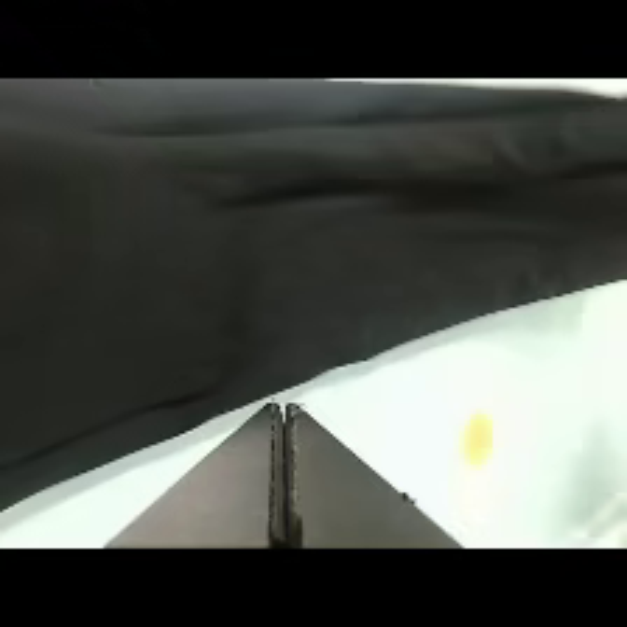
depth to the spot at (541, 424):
49.0cm
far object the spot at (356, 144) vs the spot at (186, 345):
the spot at (356, 144)
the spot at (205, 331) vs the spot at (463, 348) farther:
the spot at (463, 348)
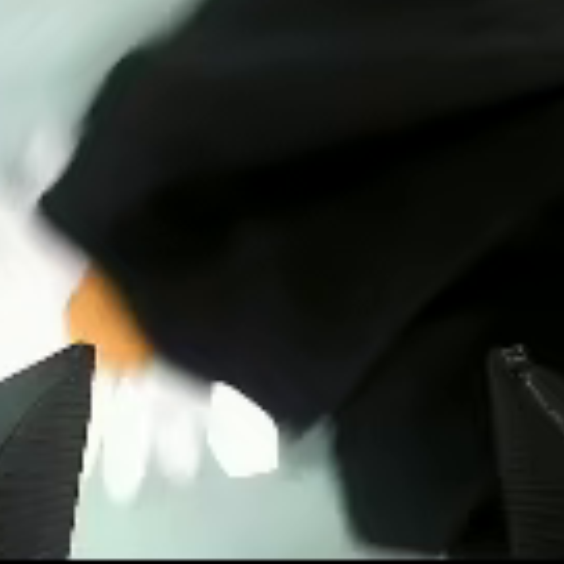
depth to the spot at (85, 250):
27.6cm
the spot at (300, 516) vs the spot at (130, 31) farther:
the spot at (300, 516)
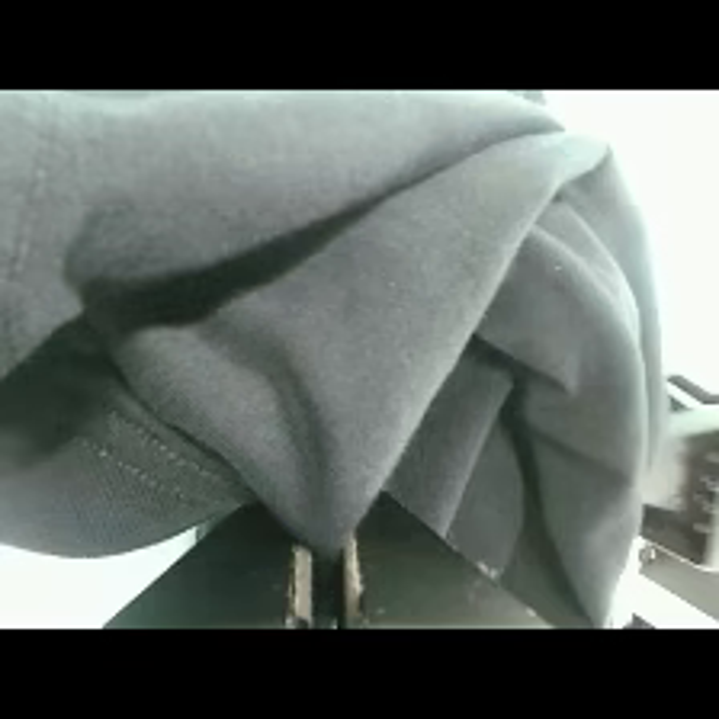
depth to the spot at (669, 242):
52.3cm
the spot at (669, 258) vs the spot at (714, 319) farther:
the spot at (714, 319)
